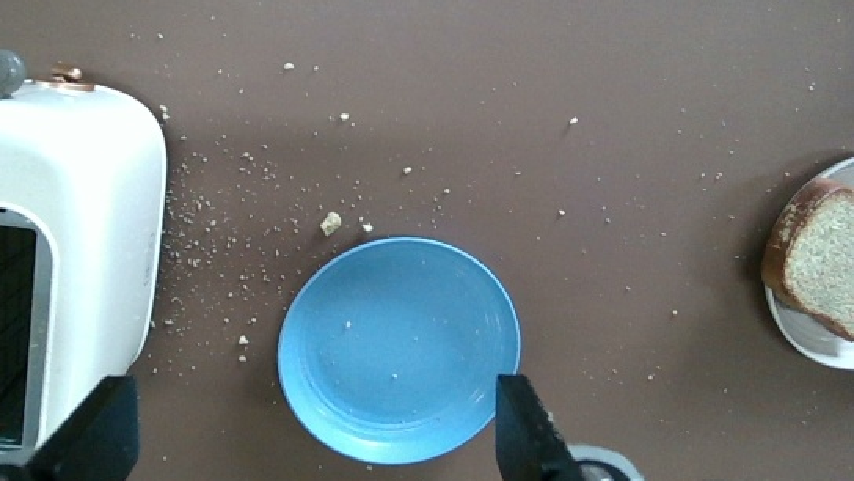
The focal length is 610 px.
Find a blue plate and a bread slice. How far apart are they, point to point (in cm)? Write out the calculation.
Blue plate: at (399, 340), depth ≈ 50.8 cm
Bread slice: at (810, 249), depth ≈ 48.6 cm
Difference in the image plane ≈ 34.0 cm
Depth difference = 50.8 - 48.6 = 2.2 cm
Straight-line distance = sqrt(difference in the image plane^2 + depth difference^2) = sqrt(34.0^2 + 2.2^2) = 34.1 cm
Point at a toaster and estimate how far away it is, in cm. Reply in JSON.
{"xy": [43, 173], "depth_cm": 30.5}
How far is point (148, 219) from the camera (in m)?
0.420
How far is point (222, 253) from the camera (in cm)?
48.6
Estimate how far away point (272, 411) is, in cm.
51.4
